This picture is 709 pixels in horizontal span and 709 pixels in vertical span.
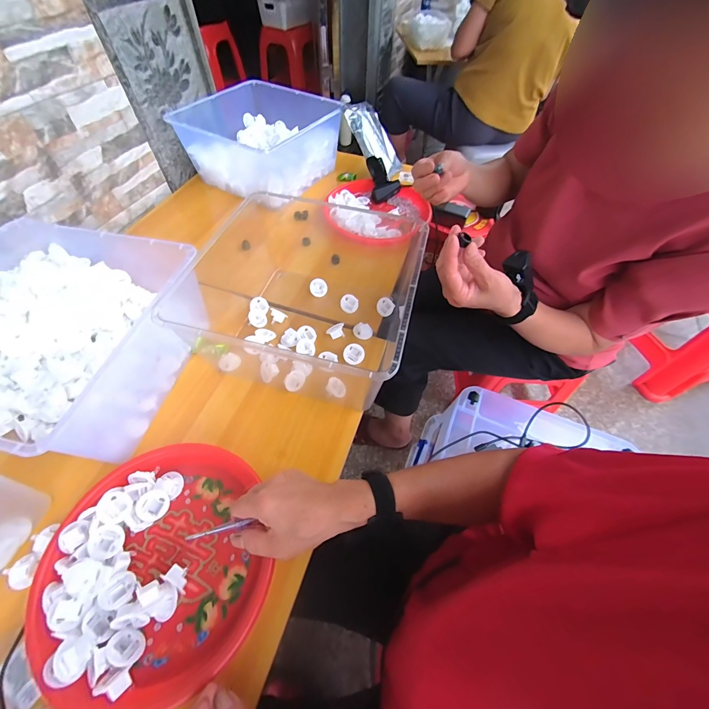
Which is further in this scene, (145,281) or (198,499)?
(145,281)

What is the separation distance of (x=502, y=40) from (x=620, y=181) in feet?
3.06

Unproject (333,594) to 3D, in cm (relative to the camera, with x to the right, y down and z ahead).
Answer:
(-2.9, 34.2, 44.8)

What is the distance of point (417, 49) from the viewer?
1.38m

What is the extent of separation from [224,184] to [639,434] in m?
1.41

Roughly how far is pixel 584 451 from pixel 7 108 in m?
0.87

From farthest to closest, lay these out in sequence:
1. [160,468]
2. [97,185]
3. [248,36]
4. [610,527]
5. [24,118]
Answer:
1. [248,36]
2. [97,185]
3. [24,118]
4. [160,468]
5. [610,527]

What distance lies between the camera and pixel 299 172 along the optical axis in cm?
71.3

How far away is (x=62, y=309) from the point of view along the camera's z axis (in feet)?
1.46

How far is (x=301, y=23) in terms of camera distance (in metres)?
1.61

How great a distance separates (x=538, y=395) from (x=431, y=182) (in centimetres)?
89.1

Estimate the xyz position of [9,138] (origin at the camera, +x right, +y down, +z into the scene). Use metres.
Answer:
(-0.529, -0.331, 0.481)

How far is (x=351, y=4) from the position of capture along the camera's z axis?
1354 mm

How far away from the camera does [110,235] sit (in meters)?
0.46

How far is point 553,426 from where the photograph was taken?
28.92 inches

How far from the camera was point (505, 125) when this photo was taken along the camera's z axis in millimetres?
1211

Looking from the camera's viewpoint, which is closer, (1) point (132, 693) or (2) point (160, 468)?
(1) point (132, 693)

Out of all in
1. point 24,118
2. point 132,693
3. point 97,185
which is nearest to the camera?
point 132,693

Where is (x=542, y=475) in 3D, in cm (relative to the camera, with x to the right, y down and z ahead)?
(14.7, 9.4, 24.6)

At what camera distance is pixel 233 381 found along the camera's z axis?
0.48 meters

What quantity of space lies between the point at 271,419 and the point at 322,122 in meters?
0.66

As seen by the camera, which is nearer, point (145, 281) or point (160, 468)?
point (160, 468)

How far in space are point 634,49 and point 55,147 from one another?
0.83 meters
